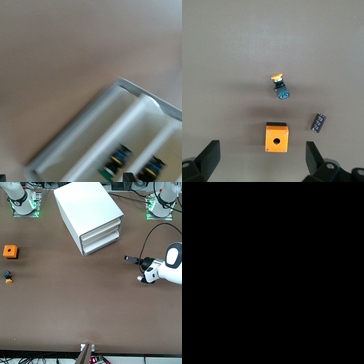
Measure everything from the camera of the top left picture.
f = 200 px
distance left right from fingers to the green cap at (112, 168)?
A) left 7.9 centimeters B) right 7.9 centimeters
B
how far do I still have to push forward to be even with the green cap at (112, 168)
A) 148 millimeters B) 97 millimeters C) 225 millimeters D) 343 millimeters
C
